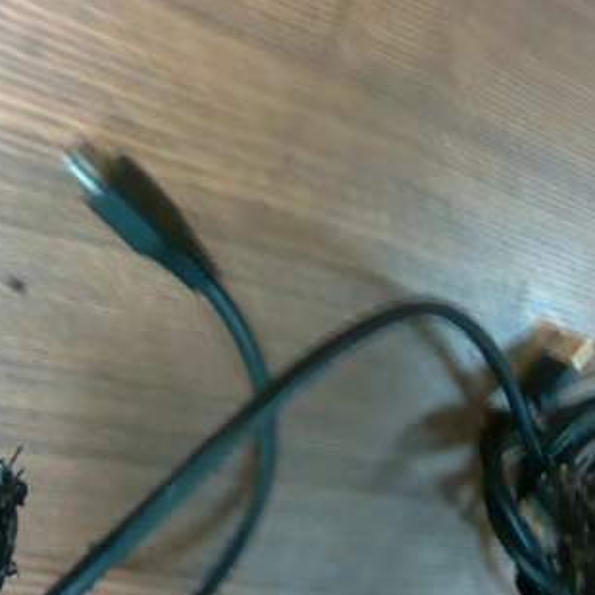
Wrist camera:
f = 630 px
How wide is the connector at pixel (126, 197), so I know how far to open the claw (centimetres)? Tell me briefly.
To fit around the connector at pixel (126, 197), the fingers should spread 1.7 cm.
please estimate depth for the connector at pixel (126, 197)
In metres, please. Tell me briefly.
Seen from the camera, the connector at pixel (126, 197) lies at a depth of 0.175 m.
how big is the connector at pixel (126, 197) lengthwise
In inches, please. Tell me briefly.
The longest visible dimension of the connector at pixel (126, 197) is 2.1 in.
